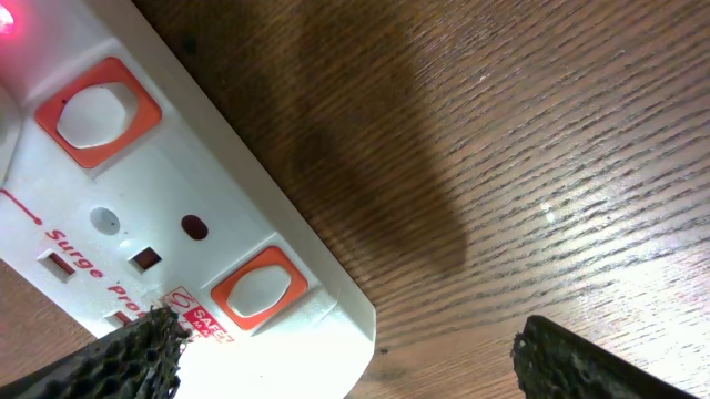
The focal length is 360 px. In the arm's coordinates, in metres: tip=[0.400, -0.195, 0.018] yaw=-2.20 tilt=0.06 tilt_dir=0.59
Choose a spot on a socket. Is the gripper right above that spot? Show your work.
Socket: pixel (168, 211)
Spot straight below the gripper: (352, 310)
Gap right in the image ≈ -0.043 m
Gap up in the image ≈ 0.033 m
Image right, in the arm's axes = (cos(yaw), sin(yaw)) = (cos(-2.20), sin(-2.20)) = (-0.589, -0.808)
Image up, in the arm's axes = (-sin(yaw), cos(yaw)) = (0.808, -0.589)
Move = gap right × image right + gap up × image up = -0.043 × (-0.589, -0.808) + 0.033 × (0.808, -0.589) = (0.052, 0.015) m
Goal = tip + move = (0.400, -0.195) + (0.052, 0.015) = (0.452, -0.180) m
Distance to move = √(0.052² + 0.015²) = 0.054 m
Lined up (within 0.02 m)? 0.054 ≥ 0.02, so no
